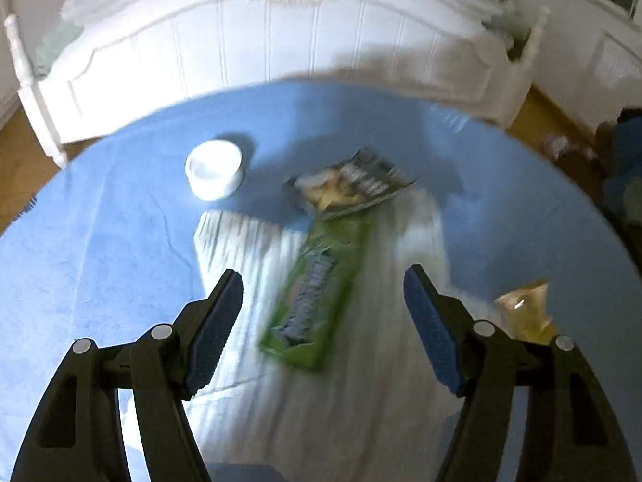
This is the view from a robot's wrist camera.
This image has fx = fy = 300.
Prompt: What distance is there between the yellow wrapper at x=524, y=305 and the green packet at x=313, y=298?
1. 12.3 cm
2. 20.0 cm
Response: 1.

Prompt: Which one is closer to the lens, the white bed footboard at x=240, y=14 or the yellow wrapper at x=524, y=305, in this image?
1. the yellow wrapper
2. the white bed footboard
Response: 1.

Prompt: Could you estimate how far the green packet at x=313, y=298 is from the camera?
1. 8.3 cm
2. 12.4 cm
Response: 2.

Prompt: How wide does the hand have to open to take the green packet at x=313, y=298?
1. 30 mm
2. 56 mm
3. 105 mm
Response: 1.

